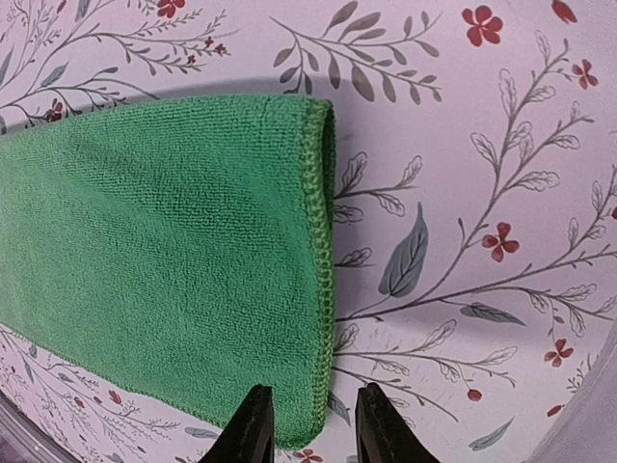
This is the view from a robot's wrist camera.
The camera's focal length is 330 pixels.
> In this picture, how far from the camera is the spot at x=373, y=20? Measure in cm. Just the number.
10.0
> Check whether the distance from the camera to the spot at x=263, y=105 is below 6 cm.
No.
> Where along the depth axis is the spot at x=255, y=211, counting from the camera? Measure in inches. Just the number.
4.5
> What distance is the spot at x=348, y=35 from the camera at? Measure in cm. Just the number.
10.3
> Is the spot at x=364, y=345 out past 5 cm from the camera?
Yes.
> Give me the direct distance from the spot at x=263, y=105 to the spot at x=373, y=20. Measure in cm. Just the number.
5.1
